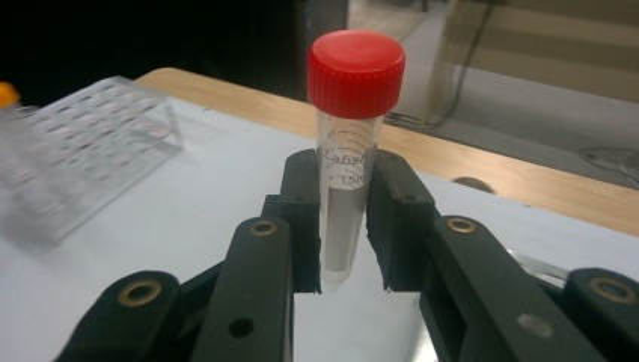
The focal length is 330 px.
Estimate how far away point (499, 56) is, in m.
1.227
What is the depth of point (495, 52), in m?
1.224
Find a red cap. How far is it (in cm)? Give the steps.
Position in the image: (356, 56)
Edge pixels: (308, 74), (401, 74)
Apparent span = 401 - 308 = 93 px
True span: about 1.8 cm
Distance = focal length * true span / apparent span = 330 * 1.8 / 93 = 6.4 cm
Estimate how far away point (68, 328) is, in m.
0.234
